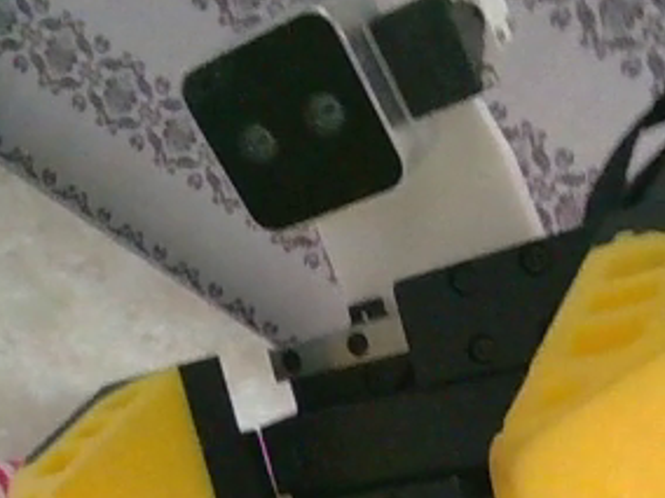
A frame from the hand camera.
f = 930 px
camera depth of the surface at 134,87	0.782m
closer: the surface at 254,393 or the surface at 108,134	the surface at 254,393
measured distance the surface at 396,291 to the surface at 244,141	0.046m
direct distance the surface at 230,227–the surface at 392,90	0.609m
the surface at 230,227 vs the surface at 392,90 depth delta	0.601m
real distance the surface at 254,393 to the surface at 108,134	0.275m
